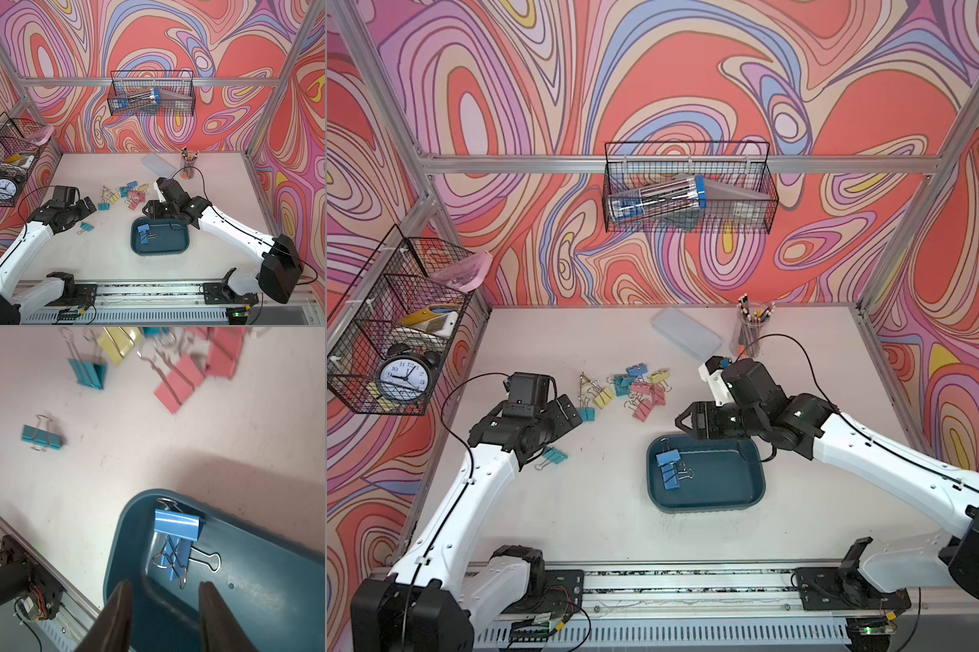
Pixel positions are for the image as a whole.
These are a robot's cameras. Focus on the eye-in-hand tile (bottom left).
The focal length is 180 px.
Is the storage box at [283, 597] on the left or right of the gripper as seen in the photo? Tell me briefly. I'd say right.
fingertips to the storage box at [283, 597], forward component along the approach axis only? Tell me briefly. Roughly 5.6 centimeters.
